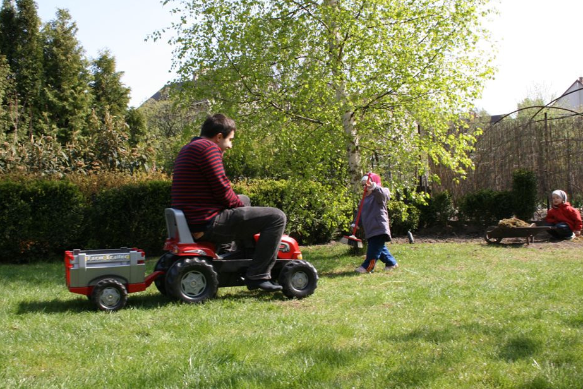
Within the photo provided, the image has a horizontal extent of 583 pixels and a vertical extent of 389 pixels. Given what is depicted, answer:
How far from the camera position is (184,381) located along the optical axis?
3319 mm

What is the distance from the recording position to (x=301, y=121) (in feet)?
31.3

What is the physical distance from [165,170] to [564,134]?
9.92 metres

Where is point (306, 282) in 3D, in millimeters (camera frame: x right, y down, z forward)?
(159, 927, 6011)

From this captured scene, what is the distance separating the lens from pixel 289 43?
906 centimetres

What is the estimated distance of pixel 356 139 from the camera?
9.61 m

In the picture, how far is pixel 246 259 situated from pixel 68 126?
18226 millimetres

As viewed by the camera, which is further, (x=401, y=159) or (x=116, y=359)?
(x=401, y=159)

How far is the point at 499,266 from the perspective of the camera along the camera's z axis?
8074 mm

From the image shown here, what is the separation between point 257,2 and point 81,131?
1377cm

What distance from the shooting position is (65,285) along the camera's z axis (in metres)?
6.85

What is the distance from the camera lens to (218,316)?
4.94 metres

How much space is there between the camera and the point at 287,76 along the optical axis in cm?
919

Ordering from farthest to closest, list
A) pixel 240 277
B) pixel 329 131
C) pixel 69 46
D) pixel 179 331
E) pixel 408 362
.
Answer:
1. pixel 69 46
2. pixel 329 131
3. pixel 240 277
4. pixel 179 331
5. pixel 408 362

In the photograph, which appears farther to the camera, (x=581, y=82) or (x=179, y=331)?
(x=581, y=82)

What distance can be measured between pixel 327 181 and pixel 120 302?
16.4 feet

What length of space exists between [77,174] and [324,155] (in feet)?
16.1

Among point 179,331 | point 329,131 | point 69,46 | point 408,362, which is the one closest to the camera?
point 408,362

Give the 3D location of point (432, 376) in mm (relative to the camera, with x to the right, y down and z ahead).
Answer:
(817, 1057, 3326)

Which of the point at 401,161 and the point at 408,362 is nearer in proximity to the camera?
the point at 408,362

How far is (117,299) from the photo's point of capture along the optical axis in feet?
17.4

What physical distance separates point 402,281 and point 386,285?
1.10ft

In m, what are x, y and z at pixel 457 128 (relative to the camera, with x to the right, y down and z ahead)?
(3.11, -1.24, 10.75)
